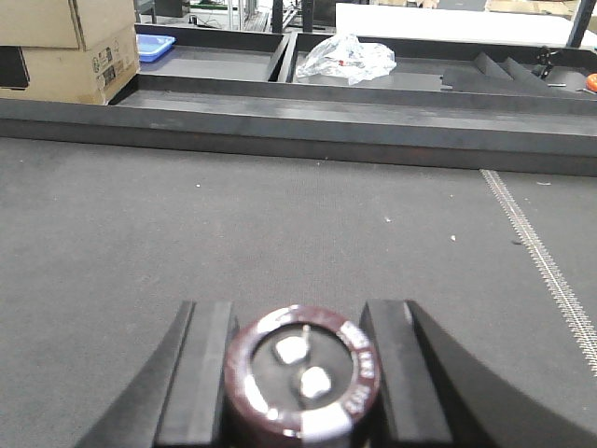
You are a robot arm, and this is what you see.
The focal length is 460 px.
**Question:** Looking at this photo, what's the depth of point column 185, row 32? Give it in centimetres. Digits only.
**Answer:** 161.9

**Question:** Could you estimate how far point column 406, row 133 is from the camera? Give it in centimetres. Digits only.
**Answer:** 76.2

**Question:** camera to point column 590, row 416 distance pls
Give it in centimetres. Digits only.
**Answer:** 42.7

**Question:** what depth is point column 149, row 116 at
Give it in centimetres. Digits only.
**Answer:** 78.3

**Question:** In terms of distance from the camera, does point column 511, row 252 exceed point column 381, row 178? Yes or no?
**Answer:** No.

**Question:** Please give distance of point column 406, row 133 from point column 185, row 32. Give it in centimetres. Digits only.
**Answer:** 114.2

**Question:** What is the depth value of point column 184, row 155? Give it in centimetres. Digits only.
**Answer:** 80.3

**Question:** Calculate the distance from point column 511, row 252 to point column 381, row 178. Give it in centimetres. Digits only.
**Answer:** 23.1

